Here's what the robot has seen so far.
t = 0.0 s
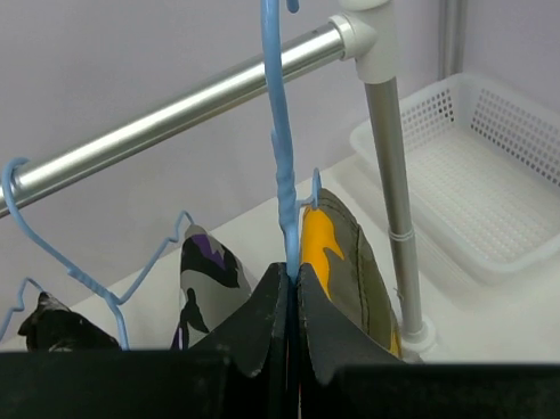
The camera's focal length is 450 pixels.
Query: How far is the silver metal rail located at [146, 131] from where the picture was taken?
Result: approximately 23.3 cm
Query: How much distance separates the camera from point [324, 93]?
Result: approximately 73.2 cm
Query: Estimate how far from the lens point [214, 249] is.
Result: approximately 48.1 cm
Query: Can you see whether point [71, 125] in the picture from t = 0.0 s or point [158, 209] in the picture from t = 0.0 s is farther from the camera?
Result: point [158, 209] in the picture from t = 0.0 s
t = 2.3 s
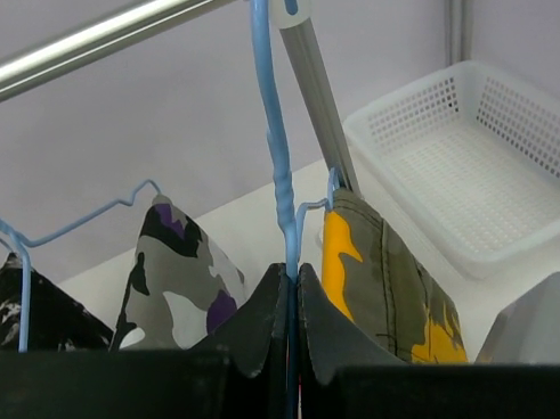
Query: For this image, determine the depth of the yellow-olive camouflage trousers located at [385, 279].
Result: approximately 32.0 cm
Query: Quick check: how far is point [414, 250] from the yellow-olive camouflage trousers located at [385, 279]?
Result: approximately 33.7 cm
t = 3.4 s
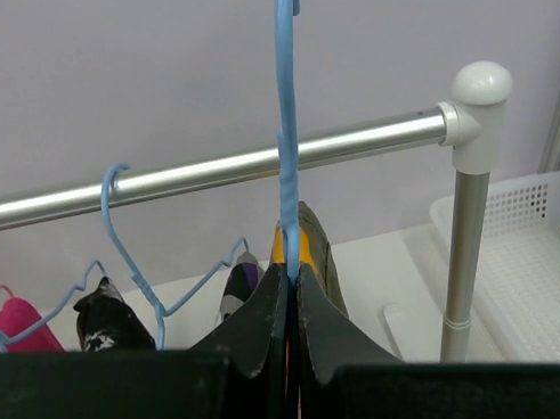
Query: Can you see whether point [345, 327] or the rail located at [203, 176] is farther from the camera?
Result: the rail located at [203, 176]
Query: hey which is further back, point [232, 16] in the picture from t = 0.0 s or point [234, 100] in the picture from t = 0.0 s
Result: point [232, 16] in the picture from t = 0.0 s
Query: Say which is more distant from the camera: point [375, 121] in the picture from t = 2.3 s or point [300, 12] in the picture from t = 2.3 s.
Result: point [375, 121] in the picture from t = 2.3 s
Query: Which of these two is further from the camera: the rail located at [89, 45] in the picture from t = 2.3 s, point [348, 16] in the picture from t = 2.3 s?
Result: point [348, 16] in the picture from t = 2.3 s
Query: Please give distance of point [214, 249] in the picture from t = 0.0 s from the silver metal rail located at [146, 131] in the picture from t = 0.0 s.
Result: approximately 26.2 cm
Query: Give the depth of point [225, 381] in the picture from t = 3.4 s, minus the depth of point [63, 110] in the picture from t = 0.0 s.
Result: -53.3 cm
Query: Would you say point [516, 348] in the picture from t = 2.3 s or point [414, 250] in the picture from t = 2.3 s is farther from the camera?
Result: point [414, 250] in the picture from t = 2.3 s
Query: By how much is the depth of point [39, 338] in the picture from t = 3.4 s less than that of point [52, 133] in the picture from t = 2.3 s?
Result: 13.0 cm
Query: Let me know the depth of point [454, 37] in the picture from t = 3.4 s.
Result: approximately 60.5 cm
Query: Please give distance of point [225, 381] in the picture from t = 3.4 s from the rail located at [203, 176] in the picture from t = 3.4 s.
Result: approximately 21.6 cm
